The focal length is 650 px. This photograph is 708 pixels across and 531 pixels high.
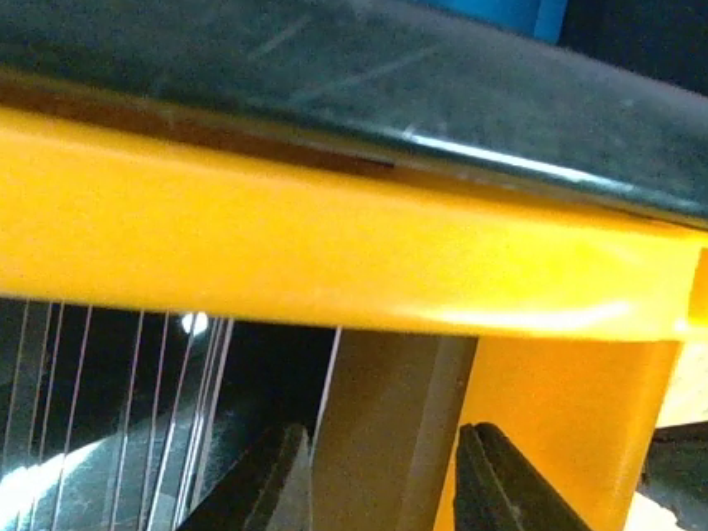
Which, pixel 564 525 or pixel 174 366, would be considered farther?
pixel 174 366

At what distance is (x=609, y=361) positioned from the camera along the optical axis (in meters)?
0.10

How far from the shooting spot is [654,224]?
4.9cm

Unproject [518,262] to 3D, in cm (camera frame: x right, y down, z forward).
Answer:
(1.2, 0.0, 4.6)

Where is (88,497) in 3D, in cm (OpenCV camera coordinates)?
(-4.1, 3.6, 10.4)

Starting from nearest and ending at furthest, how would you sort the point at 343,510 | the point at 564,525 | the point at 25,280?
the point at 25,280 < the point at 564,525 < the point at 343,510

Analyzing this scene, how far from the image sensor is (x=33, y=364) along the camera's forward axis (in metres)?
0.10

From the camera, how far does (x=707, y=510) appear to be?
12.5 cm

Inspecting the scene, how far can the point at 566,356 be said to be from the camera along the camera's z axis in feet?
0.35

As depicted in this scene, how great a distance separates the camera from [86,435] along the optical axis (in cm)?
10.1

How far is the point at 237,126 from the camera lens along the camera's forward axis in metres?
0.04

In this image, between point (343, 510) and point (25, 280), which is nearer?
point (25, 280)

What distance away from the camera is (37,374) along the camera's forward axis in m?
0.10

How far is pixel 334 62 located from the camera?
0.04m

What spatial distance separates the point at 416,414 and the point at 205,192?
89 mm

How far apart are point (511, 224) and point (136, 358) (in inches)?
2.90

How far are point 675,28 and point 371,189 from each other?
7.8cm

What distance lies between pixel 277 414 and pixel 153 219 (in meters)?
0.08

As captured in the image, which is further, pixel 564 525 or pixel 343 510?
pixel 343 510

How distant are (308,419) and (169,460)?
0.02 metres

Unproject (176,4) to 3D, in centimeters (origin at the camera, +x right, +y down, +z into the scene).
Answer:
(-0.9, -1.4, 3.3)

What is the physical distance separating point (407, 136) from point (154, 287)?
1.8cm

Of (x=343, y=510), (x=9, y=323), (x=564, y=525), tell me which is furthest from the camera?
(x=343, y=510)
